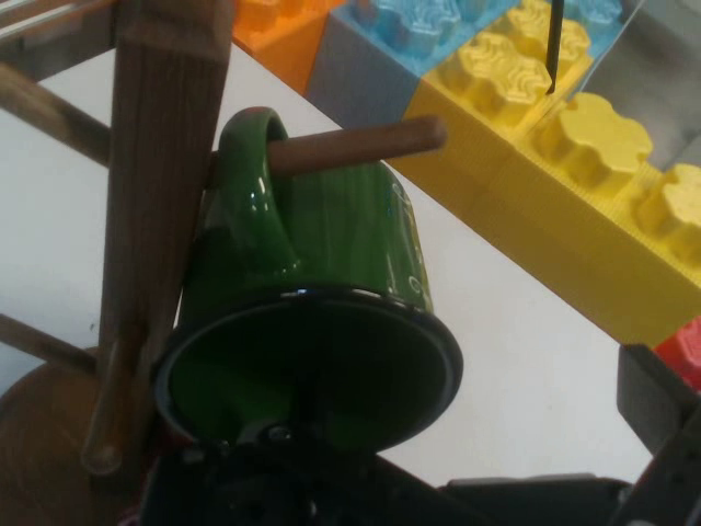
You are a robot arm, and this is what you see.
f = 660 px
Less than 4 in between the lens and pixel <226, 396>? no
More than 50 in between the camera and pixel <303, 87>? no
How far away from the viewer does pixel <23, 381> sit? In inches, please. 14.8
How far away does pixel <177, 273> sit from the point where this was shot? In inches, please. 7.6
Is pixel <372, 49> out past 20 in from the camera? yes
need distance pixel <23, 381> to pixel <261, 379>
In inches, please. 8.4
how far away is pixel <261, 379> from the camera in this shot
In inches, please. 9.0
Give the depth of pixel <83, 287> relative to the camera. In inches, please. 17.4
